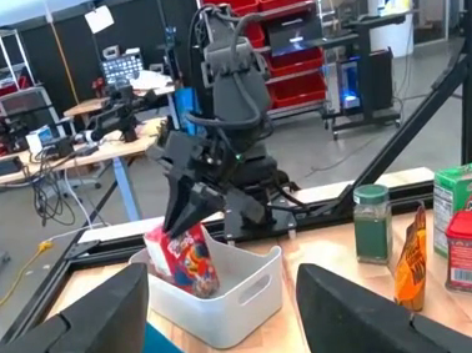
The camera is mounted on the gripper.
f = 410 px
Estimate how far the orange packet sits to the left or right of the gripper tips.
A) left by 239 millimeters B) right by 239 millimeters
Answer:
B
If you want to line up with the red cereal box at (180, 253), is it a left or a right move?
A) right B) left
Answer:
B
Estimate how much forward motion is left before the fingertips draw level with the red cereal box at (180, 253).
A) 186 millimeters B) 389 millimeters C) 812 millimeters
Answer:
B
How far ahead of the fingertips, along the approach axis, is the orange packet?
A) 651 millimeters B) 1374 millimeters C) 2900 millimeters D) 308 millimeters
Answer:
D
